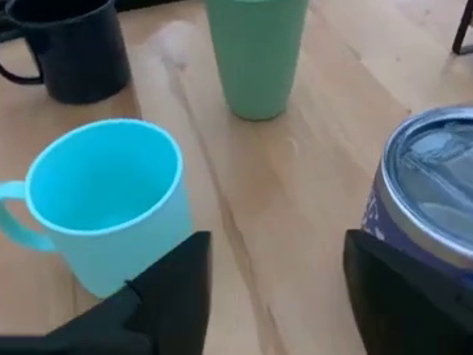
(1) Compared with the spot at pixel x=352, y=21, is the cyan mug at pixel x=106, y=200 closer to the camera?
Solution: yes
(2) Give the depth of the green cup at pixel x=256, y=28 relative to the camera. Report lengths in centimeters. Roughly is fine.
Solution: about 31 cm
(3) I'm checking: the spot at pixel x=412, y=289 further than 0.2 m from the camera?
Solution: no
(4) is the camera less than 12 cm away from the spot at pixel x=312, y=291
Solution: no
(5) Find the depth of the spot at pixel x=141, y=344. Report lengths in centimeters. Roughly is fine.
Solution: about 5 cm
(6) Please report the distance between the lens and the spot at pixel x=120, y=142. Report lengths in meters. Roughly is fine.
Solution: about 0.26 m
